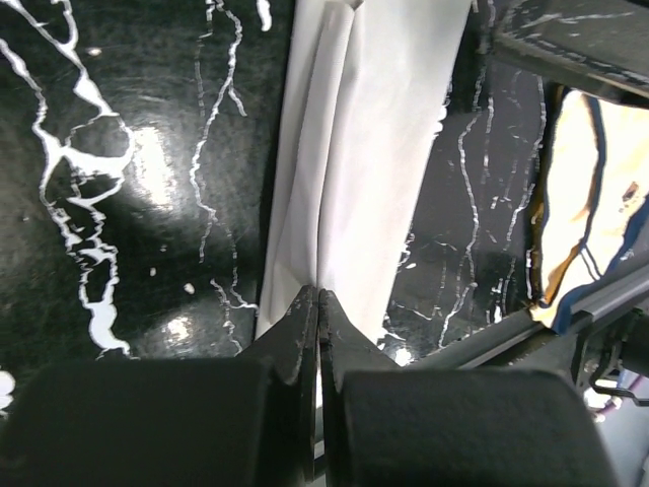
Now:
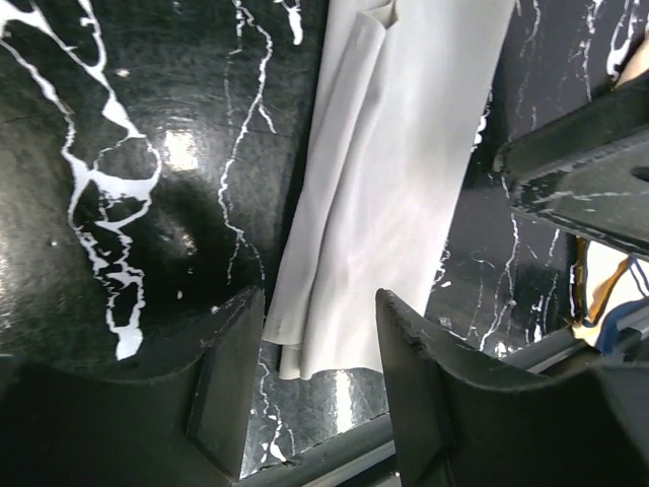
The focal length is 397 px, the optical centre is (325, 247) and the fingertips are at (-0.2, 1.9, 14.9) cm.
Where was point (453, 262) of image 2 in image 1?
[417, 244]
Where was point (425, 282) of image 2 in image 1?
[391, 263]
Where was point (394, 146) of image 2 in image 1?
[369, 129]
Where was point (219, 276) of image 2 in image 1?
[192, 254]
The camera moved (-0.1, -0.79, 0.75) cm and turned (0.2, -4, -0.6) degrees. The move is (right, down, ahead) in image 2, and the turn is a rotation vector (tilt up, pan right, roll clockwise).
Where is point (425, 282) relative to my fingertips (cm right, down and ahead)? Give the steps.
In image 1: (391, 263)
Lens distortion: small
With the camera's turn undone = (391, 263) rotated by (-0.2, 4, 0.6) degrees = (420, 265)
Shift in y = 265 − 282 = -17 px
Pixels from centre = 265 − 247 = 18 px
Depth = (focal length × move down − pixels from centre × move ahead) ÷ shift = (397 × (-0.79) − 18 × 0.75) ÷ (-17) = (-313.63 − 13.5) ÷ (-17) = -327.13 ÷ (-17) = 19.2 cm
Right of the camera = (x − centre x) × depth ÷ focal length = (425 − 325) × 19.2 ÷ 397 = 4.8 cm
Down from the camera = (y − centre y) × depth ÷ focal length = (282 − 247) × 19.2 ÷ 397 = 1.7 cm
From the fingertips = (right, down, depth) − fingertips = (4.8, 1.7, 19.2) − (-0.2, 1.9, 14.9) = (5.0, -0.2, 4.3) cm
Would closing now pinch that exact spot? no
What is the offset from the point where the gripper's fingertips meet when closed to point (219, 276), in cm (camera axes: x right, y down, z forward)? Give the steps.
In image 1: (192, 254)
Lens distortion: small
With the camera's turn undone = (192, 254) rotated by (-0.2, 4, 0.6) degrees = (222, 254)
Shift in y = 254 − 276 = -22 px
Pixels from centre = 254 − 247 = 7 px
Depth = (focal length × move down − pixels from centre × move ahead) ÷ shift = (397 × (-0.79) − 7 × 0.75) ÷ (-22) = (-313.63 − 5.25) ÷ (-22) = -318.88 ÷ (-22) = 14.5 cm
Right of the camera = (x − centre x) × depth ÷ focal length = (219 − 325) × 14.5 ÷ 397 = -3.9 cm
Down from the camera = (y − centre y) × depth ÷ focal length = (276 − 247) × 14.5 ÷ 397 = 1.1 cm
From the fingertips = (right, down, depth) − fingertips = (-3.9, 1.1, 14.5) − (-0.2, 1.9, 14.9) = (-3.7, -0.8, -0.4) cm
Would closing now pinch that exact spot? maybe
